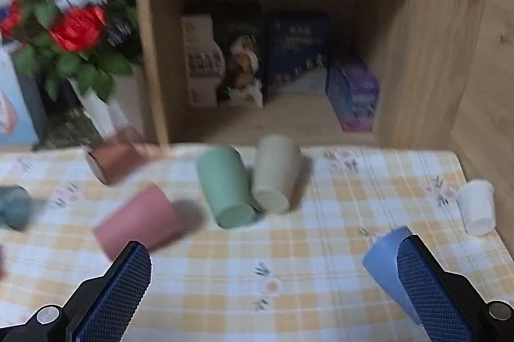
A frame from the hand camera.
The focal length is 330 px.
> If every pixel's y is replaced by the image height minus y, which side of the small white cup at x=475, y=198 does the green cup at x=223, y=176 land on, right or left? Answer in JSON.
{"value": "left"}
> If you cut the photo vertically between the blue cup at x=379, y=259 and the beige cup at x=277, y=159, would the beige cup at x=277, y=159 be on the left-hand piece? Answer in JSON.
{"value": "yes"}
> Suppose the left side of the image were blacked out. Would the small white cup at x=475, y=198 be hidden? Answer in JSON.
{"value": "no"}
> Seen from the camera, does reaching the blue cup at x=379, y=259 from its left put the hand between the pink cup at x=148, y=220 and the blue cup at x=379, y=259? Answer in JSON.
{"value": "yes"}
> To push the pink cup at x=148, y=220 aside, should the gripper travel along the right or left part of the frame? Answer in JSON.
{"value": "left"}
